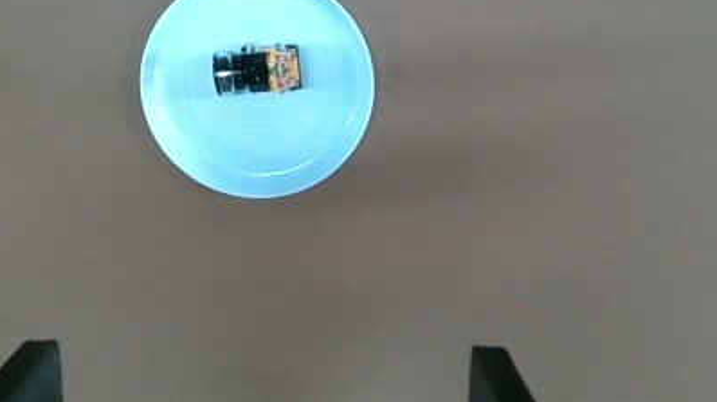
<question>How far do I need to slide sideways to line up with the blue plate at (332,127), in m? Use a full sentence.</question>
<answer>The TCP must translate sideways to align with the blue plate at (332,127), by 0.027 m to the right.</answer>
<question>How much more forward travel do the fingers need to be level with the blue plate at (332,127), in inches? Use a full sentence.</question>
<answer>Ignoring sideways offset, the blue plate at (332,127) is ahead of the fingertips along the gripper's pointing direction by 16.3 in.</answer>
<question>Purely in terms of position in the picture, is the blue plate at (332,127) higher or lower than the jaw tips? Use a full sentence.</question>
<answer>In the picture, the blue plate at (332,127) appears higher than the jaw tips.</answer>
